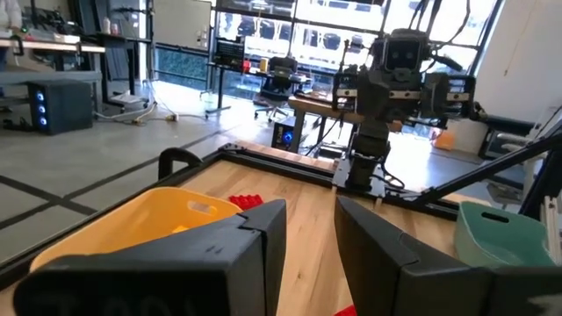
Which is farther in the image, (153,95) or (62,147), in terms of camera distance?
(153,95)

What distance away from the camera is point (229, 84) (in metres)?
4.67

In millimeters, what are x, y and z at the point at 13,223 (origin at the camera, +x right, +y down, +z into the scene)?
(-1491, 346, 1553)

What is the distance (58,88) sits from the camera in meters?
2.69

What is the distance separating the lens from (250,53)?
4.20m

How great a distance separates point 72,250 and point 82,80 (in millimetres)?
3471

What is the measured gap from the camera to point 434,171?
10.766ft

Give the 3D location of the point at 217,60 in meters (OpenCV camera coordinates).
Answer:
(-0.991, -1.496, 4.216)

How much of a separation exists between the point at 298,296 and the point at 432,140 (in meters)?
4.87

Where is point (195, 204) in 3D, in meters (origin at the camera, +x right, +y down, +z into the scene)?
(-0.134, 0.067, 0.431)

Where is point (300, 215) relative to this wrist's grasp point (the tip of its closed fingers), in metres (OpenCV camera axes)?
(0.023, 0.089, 0.452)

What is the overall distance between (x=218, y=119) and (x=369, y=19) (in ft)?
8.47

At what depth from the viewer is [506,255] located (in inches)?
20.59

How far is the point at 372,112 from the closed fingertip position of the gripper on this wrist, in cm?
30.5

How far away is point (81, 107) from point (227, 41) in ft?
6.99

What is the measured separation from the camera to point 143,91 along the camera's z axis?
166.91 inches

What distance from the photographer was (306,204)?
60.3 centimetres

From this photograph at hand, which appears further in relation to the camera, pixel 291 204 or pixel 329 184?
pixel 329 184

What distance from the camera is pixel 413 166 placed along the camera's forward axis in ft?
10.92

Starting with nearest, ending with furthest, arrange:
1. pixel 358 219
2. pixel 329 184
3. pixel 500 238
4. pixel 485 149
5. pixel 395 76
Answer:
pixel 358 219 → pixel 395 76 → pixel 500 238 → pixel 329 184 → pixel 485 149

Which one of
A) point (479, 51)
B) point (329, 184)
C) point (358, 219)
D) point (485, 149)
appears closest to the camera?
point (358, 219)

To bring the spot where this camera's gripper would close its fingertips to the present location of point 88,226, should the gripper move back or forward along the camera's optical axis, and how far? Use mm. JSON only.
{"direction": "forward", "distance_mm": 203}

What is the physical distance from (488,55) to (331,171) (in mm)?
4382

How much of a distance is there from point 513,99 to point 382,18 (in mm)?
2121

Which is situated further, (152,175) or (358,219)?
(152,175)

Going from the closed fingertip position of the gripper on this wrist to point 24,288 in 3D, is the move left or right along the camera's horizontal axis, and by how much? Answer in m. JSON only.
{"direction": "left", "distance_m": 0.043}

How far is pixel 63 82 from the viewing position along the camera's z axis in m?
2.77
